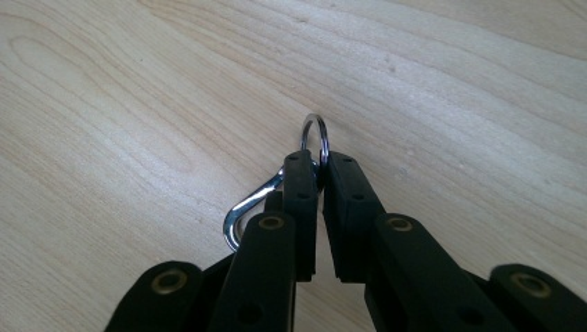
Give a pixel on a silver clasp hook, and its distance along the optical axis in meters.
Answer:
[244, 210], 0.125 meters

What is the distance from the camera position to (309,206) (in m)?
0.08

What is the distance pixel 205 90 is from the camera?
128 millimetres

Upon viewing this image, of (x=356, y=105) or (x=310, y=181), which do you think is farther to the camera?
(x=356, y=105)

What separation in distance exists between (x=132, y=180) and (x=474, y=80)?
14.7 centimetres

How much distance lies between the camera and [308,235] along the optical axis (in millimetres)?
77

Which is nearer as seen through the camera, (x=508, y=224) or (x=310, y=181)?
(x=310, y=181)

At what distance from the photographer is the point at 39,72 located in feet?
0.44

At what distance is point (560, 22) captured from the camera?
4.57 inches

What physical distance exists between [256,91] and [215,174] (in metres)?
0.04

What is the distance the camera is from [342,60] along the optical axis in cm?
12.3

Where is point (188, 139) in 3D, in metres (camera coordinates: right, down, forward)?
(-0.044, -0.011, 0.128)

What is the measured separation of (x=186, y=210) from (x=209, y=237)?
1.5 cm

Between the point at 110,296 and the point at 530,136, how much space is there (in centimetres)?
18.6

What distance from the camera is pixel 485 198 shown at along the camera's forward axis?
0.12 metres

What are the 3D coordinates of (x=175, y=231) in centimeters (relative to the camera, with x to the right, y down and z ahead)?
(-5.0, 2.8, 12.8)

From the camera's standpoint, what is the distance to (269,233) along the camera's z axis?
0.07 m

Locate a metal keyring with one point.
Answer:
(313, 127)
